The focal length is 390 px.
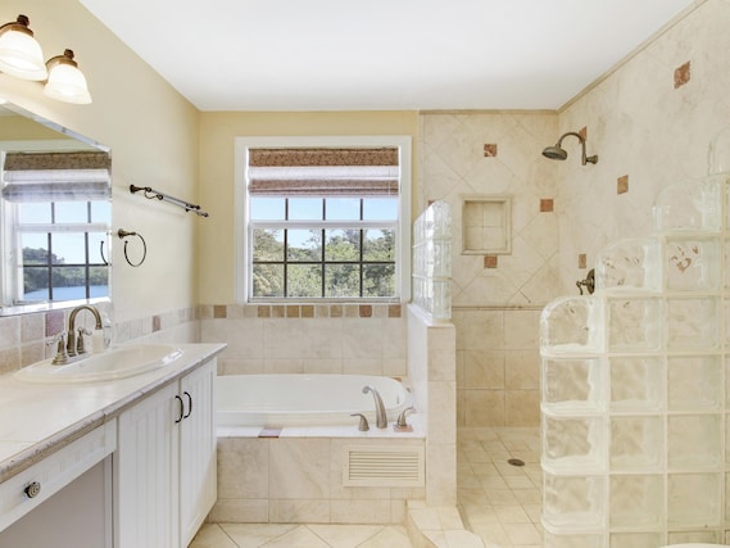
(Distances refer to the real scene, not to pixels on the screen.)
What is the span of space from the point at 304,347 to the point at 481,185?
5.77ft

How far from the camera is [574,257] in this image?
8.87 feet

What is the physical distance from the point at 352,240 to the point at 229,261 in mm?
935

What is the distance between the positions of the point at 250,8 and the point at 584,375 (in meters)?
1.96

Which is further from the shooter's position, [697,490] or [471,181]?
[471,181]

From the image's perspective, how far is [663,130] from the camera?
6.31 feet

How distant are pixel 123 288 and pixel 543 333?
197cm

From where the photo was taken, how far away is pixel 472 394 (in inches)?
112

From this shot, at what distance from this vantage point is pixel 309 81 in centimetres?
243

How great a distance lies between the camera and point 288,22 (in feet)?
6.09

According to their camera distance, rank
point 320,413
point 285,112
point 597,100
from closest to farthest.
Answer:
point 320,413 → point 597,100 → point 285,112

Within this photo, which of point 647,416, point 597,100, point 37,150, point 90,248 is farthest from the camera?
point 597,100

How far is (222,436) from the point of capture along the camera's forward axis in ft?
6.38

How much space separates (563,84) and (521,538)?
2.54 meters

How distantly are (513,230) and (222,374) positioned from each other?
238cm

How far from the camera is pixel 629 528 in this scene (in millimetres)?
1027

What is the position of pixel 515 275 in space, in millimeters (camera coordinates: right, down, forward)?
(1098, 9, 2885)

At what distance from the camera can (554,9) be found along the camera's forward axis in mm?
1778

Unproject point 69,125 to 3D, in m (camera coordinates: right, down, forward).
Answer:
(-1.25, -0.63, 1.65)

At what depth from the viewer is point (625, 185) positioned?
221 cm

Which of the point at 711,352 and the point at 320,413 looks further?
the point at 320,413

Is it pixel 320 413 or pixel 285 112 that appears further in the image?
pixel 285 112

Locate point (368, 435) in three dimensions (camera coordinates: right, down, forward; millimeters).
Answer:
(18, 803, 1947)
